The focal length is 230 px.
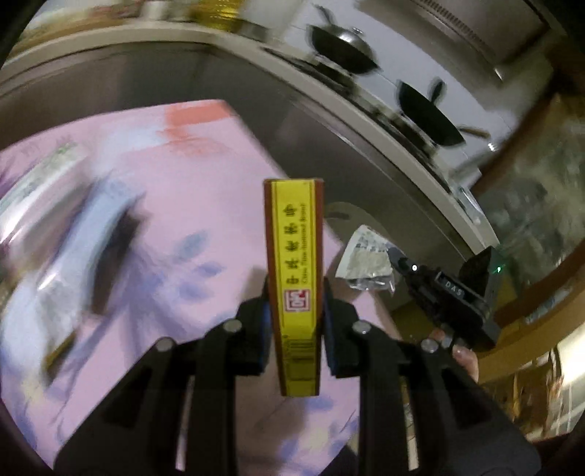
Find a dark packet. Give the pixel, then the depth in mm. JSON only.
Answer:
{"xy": [113, 253], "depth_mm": 168}

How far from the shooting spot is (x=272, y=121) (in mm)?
606

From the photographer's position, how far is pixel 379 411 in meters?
0.042

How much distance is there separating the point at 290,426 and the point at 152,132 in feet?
1.401

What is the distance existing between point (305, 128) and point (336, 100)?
12.3 centimetres

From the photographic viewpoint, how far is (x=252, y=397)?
168 millimetres

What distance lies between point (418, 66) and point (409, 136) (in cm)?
43.8

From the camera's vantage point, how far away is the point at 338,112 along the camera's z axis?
0.511 meters

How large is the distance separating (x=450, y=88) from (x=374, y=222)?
0.821 meters

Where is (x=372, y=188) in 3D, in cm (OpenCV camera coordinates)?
(20.9, -12.3, 58.9)

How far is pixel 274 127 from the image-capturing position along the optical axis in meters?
0.614

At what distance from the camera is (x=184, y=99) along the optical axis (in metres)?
0.651

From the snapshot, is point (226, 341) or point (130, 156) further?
point (130, 156)

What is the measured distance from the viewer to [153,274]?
0.600 feet

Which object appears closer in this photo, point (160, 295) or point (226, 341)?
point (226, 341)

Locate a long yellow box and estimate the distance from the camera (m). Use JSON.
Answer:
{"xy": [294, 256], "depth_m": 0.086}

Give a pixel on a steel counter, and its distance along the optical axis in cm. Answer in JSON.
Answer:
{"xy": [329, 121], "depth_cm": 54.4}

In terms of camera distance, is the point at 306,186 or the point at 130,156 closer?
the point at 306,186

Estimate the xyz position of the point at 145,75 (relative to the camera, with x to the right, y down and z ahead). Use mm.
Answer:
(-438, -459, 425)

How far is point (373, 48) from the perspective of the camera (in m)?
0.736

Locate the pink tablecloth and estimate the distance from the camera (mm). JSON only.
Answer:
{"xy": [176, 205], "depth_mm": 237}
